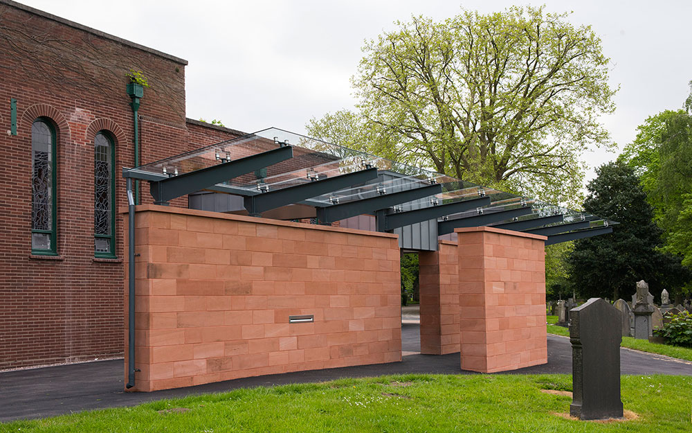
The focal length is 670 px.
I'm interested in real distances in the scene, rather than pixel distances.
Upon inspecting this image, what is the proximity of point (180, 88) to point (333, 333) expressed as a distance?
889 cm

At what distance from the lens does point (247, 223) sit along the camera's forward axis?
11391 millimetres

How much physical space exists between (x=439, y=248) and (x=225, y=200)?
5.60 metres

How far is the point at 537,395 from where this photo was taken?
9.73 meters

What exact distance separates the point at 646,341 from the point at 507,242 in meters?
9.46

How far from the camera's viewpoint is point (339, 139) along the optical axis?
4862 centimetres

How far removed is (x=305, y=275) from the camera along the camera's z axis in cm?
1254

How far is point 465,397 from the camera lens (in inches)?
363

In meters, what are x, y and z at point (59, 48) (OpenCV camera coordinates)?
(-6.59, -3.87, 15.30)

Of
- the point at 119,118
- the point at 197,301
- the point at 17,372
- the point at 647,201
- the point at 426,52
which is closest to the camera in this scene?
the point at 197,301

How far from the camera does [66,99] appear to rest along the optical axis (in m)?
15.4

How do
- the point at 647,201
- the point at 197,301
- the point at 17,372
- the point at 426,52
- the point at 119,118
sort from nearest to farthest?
the point at 197,301 → the point at 17,372 → the point at 119,118 → the point at 426,52 → the point at 647,201

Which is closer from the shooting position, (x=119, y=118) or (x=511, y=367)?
(x=511, y=367)

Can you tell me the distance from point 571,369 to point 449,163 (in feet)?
75.3

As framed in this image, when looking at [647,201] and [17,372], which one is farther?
[647,201]

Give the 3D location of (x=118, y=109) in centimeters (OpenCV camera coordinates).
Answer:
(-568, -266, 1664)

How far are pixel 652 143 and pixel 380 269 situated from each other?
44.2 meters

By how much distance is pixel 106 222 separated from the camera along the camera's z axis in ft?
53.3

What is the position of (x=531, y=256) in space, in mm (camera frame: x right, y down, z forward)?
(4264, 925, 15328)

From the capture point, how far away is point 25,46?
14625 mm

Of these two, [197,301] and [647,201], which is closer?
[197,301]

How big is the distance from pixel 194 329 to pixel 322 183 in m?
3.48

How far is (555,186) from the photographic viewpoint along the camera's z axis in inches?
1307
